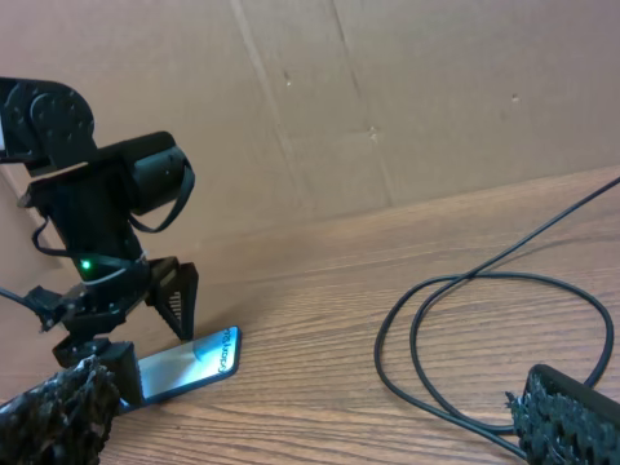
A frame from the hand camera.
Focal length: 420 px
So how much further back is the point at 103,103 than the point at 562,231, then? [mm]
about 334mm
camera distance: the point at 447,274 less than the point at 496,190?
yep
